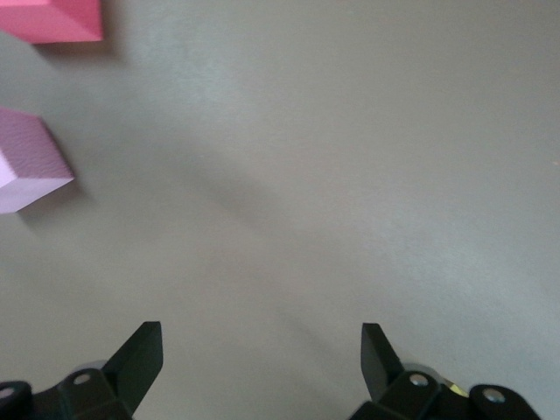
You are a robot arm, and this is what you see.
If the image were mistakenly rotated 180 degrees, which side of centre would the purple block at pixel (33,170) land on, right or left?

Right

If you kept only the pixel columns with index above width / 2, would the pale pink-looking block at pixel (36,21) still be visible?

No

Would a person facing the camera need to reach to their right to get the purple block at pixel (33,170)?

Yes

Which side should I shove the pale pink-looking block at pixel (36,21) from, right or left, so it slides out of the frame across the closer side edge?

Right

